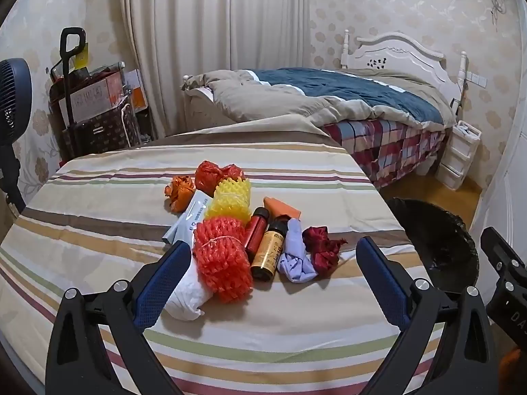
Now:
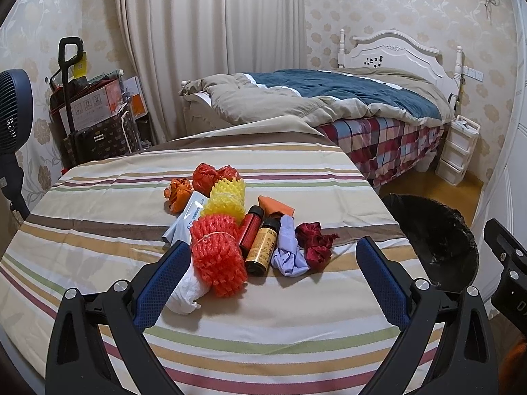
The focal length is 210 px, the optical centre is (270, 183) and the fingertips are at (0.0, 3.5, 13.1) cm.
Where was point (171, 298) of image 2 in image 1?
[173, 302]
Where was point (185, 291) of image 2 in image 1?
[188, 297]
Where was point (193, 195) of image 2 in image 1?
[196, 194]
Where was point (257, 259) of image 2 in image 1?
[263, 264]
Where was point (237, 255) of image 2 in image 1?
[244, 261]
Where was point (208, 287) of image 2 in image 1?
[212, 292]
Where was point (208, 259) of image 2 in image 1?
[214, 265]
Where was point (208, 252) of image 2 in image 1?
[215, 258]
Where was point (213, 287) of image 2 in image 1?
[218, 293]
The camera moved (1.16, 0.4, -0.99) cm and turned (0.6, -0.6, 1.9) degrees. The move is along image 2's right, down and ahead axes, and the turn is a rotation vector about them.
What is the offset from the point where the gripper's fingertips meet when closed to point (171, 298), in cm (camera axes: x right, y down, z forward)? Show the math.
In image 1: (173, 302)
Lens distortion: too large to triangulate
Estimated depth ≈ 14.7 cm
Right of the camera ≈ -8.6 cm
Down from the camera ≈ 10.0 cm
Offset = (right, down, depth) - fingertips = (-8.6, 10.0, 14.7) - (0.0, 3.5, 13.1) = (-8.6, 6.5, 1.6) cm
Between the fingers? no
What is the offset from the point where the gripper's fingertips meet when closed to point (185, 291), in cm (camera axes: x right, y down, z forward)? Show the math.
In image 1: (188, 297)
Lens distortion: too large to triangulate
Estimated depth ≈ 15.1 cm
Right of the camera ≈ -7.3 cm
Down from the camera ≈ 9.2 cm
Offset = (right, down, depth) - fingertips = (-7.3, 9.2, 15.1) - (0.0, 3.5, 13.1) = (-7.3, 5.7, 2.0) cm
Between the fingers? no
